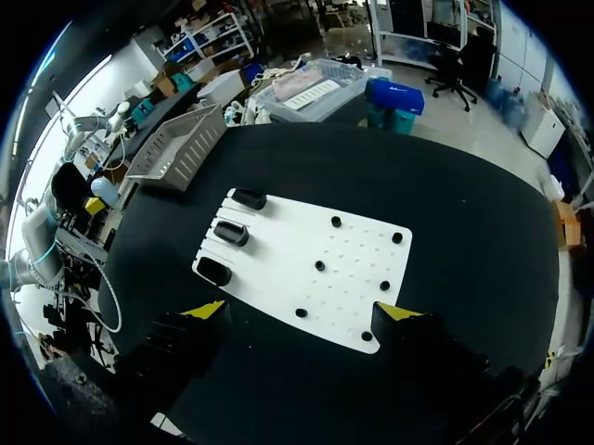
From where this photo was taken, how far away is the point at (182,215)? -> Approximately 35.6 cm
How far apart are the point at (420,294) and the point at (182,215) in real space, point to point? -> Approximately 43.8 cm
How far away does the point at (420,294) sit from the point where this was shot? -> Approximately 19.5 cm
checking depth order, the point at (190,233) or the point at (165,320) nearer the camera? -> The point at (165,320)
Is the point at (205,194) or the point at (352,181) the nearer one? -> The point at (352,181)
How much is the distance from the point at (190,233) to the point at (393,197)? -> Approximately 35.1 cm
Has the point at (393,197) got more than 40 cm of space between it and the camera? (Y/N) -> N
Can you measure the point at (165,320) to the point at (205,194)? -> Approximately 34.6 cm
